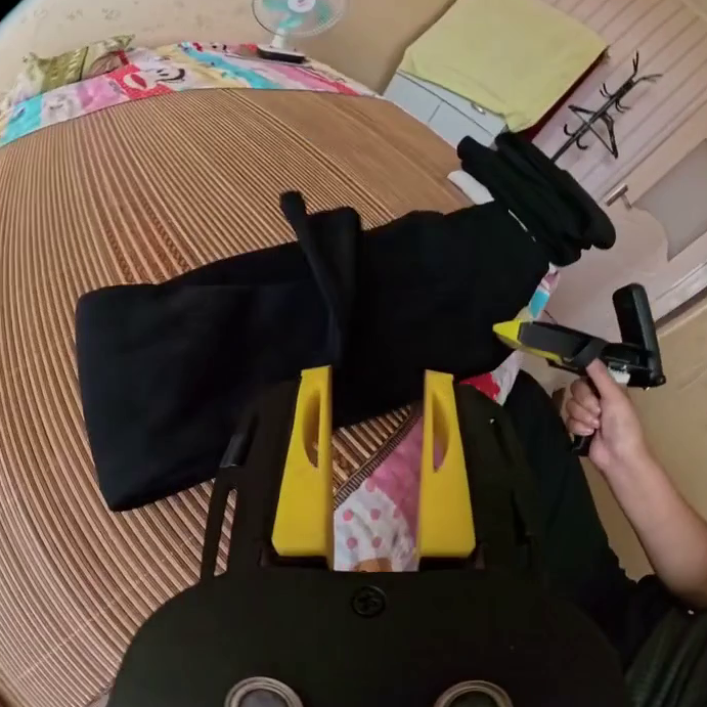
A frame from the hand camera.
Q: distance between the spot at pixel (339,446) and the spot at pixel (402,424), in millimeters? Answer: 60 mm
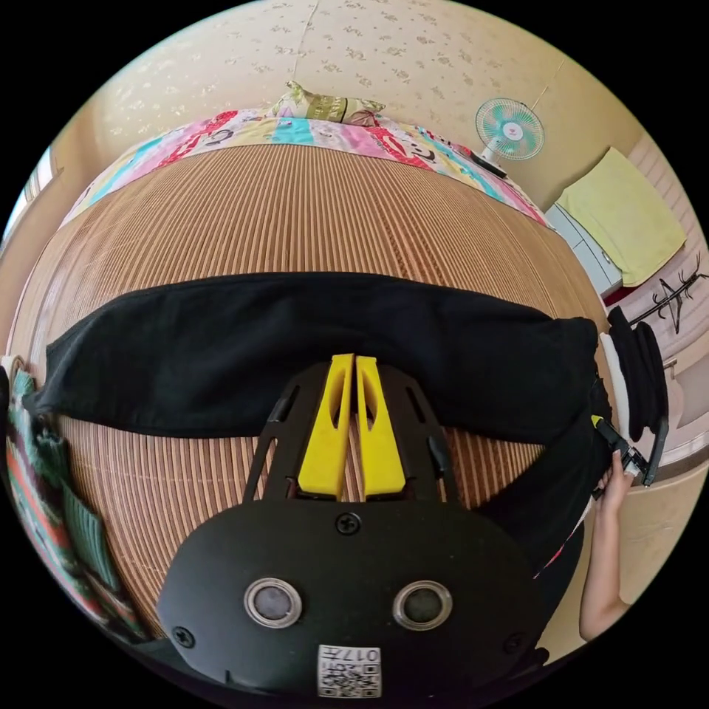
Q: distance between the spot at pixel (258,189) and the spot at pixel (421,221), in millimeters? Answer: 249 mm
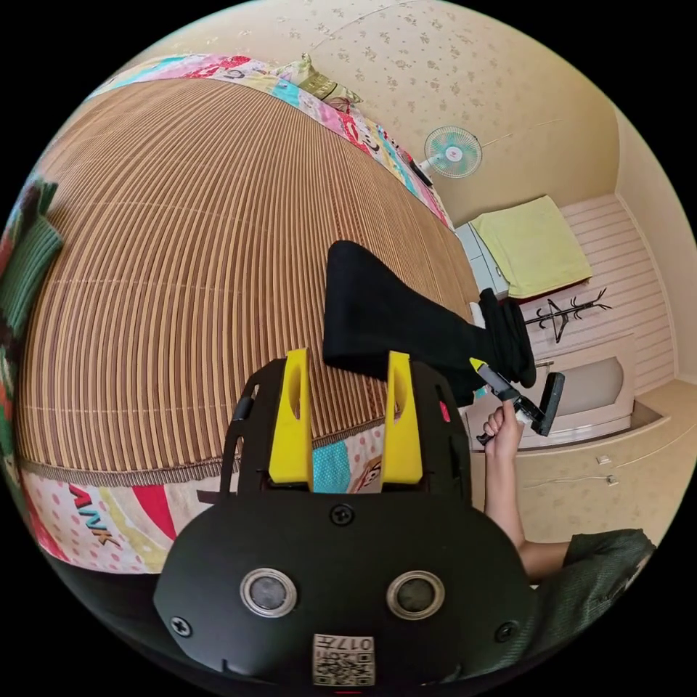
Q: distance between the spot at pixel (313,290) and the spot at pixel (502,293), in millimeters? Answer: 1983 mm
